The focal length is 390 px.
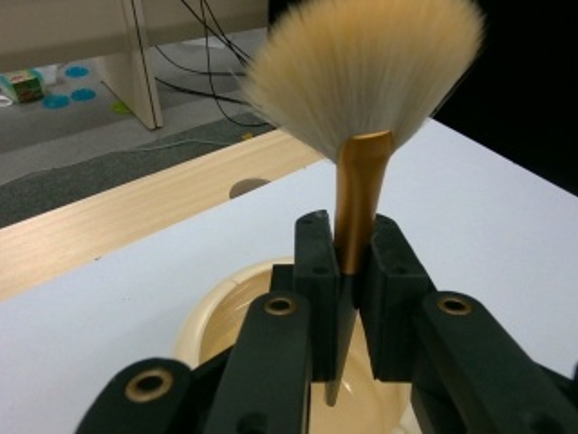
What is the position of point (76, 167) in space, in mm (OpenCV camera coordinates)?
(-767, -180, 1460)

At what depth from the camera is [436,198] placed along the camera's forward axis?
0.368m

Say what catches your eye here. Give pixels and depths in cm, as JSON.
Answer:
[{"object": "makeup brush", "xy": [360, 116], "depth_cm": 7.7}]

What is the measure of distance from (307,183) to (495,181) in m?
0.195

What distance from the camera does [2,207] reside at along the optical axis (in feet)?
4.247

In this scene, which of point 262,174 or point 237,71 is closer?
point 262,174

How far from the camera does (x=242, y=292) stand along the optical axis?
170 mm

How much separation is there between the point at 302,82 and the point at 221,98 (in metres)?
1.914

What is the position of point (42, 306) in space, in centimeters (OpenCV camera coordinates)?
(-16.0, 5.8, 26.2)

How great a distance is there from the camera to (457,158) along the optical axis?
41.8 cm

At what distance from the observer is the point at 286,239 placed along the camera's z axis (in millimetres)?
319

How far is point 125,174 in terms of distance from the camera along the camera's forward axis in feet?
4.744

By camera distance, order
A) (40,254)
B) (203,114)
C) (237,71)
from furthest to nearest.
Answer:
1. (237,71)
2. (203,114)
3. (40,254)

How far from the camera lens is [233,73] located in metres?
2.092

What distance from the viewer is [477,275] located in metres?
0.300

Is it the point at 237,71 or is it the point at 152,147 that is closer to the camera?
the point at 152,147

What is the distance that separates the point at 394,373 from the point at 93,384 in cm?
20.4

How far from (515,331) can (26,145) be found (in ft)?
5.769
